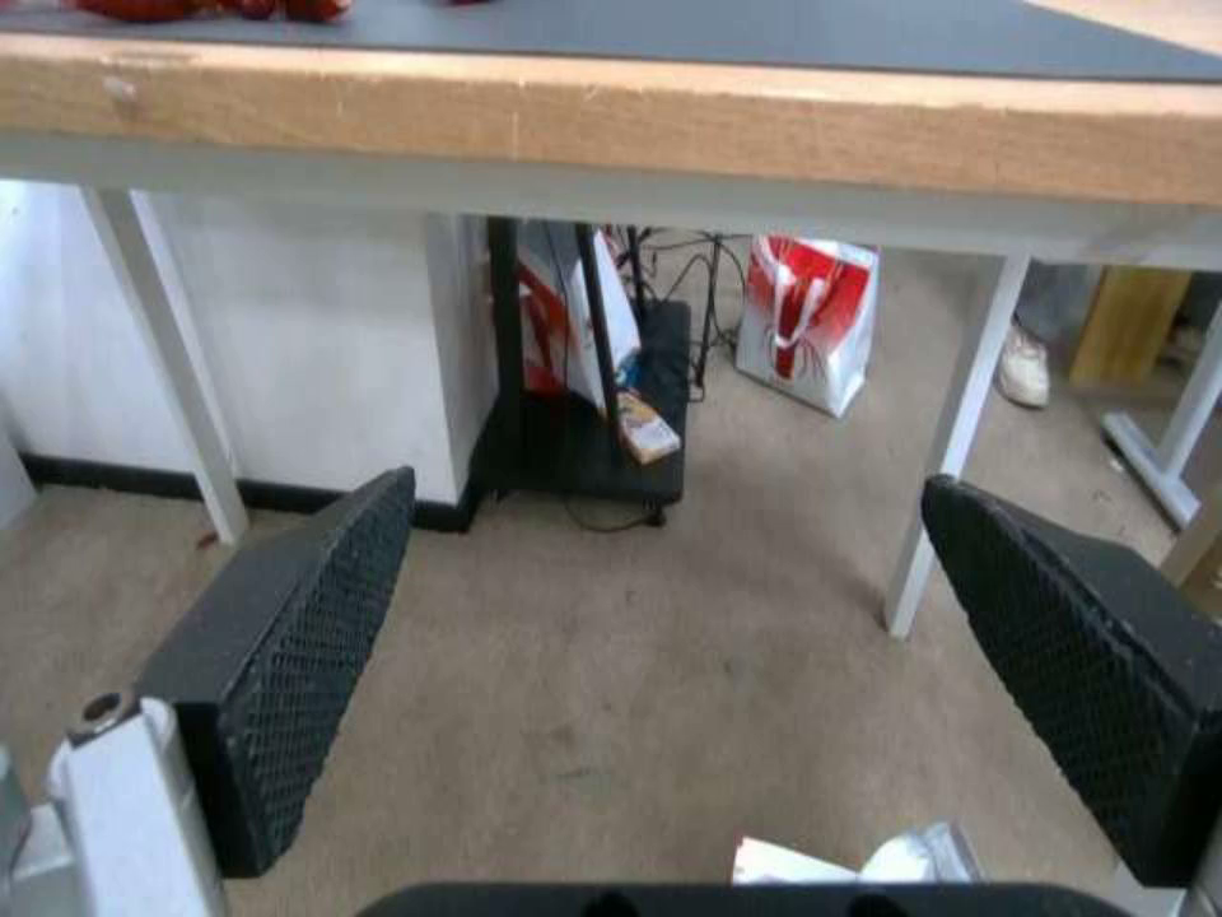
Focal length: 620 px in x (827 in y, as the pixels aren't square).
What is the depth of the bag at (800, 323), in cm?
148.7
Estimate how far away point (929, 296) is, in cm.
198.0
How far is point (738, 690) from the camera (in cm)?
96.8
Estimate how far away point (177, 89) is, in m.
0.23
